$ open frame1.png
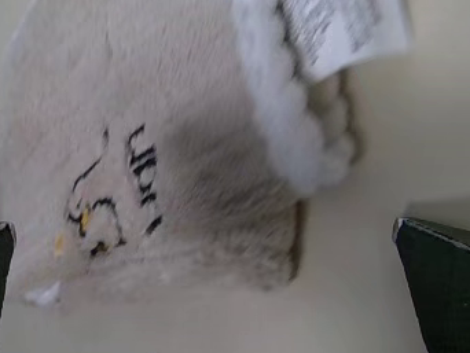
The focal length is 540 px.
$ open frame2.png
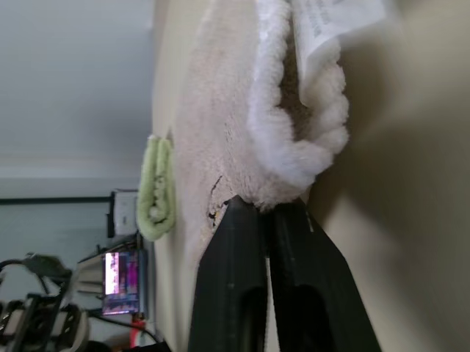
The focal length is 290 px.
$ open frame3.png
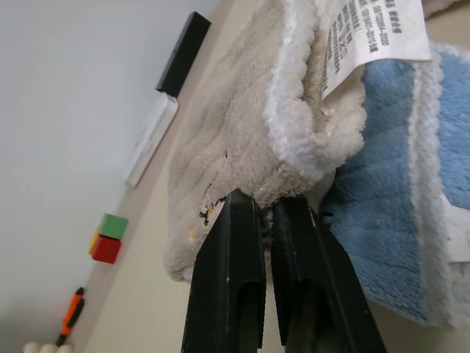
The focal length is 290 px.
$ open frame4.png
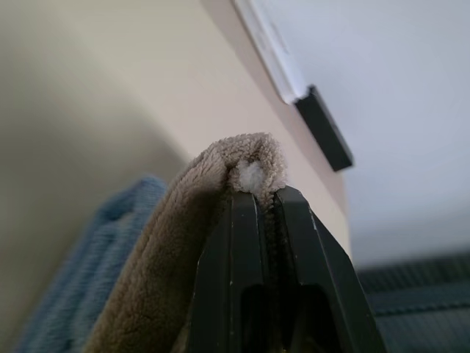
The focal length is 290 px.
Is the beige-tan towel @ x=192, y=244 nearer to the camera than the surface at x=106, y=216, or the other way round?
beige-tan towel @ x=192, y=244
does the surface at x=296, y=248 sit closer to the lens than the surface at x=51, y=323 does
yes
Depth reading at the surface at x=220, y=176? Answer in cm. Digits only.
9
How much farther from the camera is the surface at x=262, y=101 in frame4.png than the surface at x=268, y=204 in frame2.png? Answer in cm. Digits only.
34
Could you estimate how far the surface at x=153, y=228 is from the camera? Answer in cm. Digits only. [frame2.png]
39
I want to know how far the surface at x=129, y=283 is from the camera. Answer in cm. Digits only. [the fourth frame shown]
7
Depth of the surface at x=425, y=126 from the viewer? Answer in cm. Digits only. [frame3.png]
10
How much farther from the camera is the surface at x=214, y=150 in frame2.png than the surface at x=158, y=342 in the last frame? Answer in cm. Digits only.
5
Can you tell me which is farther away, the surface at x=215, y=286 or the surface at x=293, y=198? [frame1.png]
surface at x=215, y=286
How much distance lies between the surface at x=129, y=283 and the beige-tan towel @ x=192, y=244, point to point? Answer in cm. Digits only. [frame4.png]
2
